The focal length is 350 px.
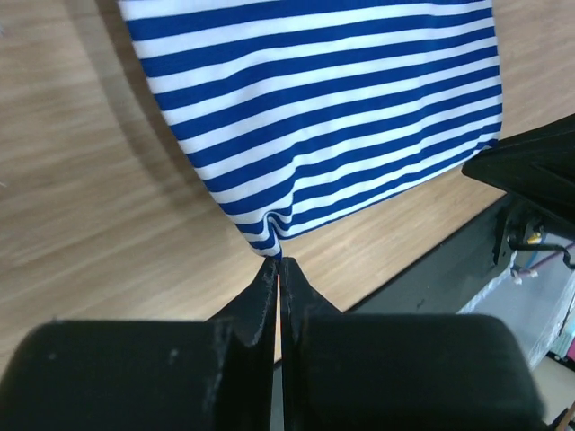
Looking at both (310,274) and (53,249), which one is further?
(310,274)

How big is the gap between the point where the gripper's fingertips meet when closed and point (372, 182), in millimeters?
59

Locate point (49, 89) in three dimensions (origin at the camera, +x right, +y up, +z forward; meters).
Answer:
(-0.072, 0.039, 0.105)

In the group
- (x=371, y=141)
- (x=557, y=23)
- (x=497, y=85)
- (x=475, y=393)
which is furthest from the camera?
(x=557, y=23)

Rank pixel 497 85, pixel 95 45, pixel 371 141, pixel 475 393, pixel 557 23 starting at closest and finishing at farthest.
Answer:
1. pixel 475 393
2. pixel 95 45
3. pixel 371 141
4. pixel 497 85
5. pixel 557 23

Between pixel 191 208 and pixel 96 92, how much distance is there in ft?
0.18

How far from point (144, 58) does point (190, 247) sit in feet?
0.25

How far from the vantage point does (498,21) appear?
0.23 m

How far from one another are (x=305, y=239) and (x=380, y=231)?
0.07 metres

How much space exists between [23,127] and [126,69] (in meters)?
0.04

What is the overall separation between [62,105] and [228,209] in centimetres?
6.2

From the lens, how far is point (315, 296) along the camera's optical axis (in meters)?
0.10

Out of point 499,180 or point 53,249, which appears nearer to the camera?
point 53,249

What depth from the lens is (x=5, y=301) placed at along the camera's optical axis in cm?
11.8

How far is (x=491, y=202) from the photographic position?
13.09 inches

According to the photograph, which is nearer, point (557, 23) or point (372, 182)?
point (372, 182)

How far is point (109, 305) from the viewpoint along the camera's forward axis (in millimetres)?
141

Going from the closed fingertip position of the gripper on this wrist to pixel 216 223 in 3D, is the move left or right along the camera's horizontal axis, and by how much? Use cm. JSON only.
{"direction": "left", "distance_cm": 2.9}

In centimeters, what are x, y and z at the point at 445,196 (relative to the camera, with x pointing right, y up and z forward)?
(12.2, 1.7, 27.4)

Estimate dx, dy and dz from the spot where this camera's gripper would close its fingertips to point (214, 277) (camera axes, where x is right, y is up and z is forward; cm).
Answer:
(-3.2, -1.0, 1.8)

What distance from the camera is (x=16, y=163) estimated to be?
0.350 ft

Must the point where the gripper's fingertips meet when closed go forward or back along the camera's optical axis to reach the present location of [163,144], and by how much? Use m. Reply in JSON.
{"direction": "back", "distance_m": 0.018}

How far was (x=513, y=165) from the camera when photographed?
19.1cm

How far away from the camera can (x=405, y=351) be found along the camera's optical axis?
3.2 cm

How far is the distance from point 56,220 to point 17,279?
0.02m

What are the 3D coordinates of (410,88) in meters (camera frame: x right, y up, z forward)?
(0.058, 0.061, 0.166)

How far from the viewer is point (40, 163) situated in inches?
4.34
